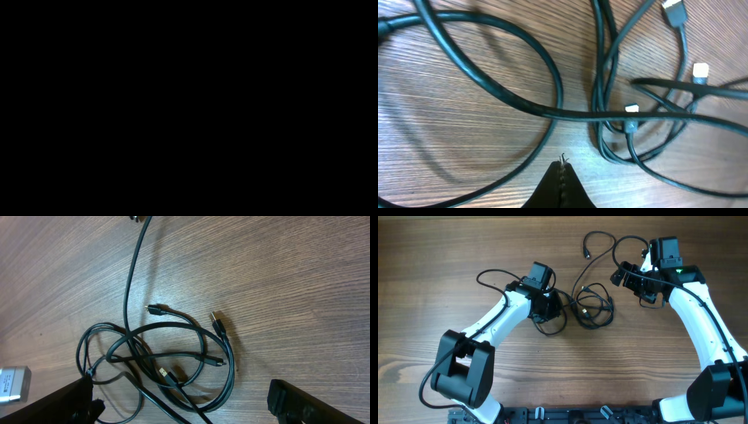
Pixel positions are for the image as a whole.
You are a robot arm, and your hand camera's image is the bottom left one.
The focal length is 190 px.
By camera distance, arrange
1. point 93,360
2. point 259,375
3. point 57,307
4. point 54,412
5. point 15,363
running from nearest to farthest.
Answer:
point 54,412 → point 259,375 → point 93,360 → point 57,307 → point 15,363

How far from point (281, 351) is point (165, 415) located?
0.202 m

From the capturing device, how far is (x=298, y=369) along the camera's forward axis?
20.4 cm

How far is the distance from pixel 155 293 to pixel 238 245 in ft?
0.422

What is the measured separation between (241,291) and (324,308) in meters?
0.083

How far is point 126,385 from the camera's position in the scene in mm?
329

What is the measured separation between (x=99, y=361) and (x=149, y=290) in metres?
0.178

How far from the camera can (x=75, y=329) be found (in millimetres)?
371

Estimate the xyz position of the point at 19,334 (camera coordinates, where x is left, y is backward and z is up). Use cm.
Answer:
(42.4, -48.1, -3.8)

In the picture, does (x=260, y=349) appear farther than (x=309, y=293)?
Yes

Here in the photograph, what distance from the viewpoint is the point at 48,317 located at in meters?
0.408

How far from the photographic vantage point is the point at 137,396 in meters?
0.322

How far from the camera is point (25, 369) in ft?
0.754

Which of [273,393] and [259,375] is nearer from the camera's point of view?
[273,393]

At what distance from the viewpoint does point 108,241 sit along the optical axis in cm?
30.0

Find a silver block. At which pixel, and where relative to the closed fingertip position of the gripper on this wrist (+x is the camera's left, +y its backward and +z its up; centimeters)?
(11, 384), offset (19.8, -12.0, -4.0)

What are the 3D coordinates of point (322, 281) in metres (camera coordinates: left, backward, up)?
(-0.138, -0.183, 0.037)

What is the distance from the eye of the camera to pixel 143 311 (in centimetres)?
28.8
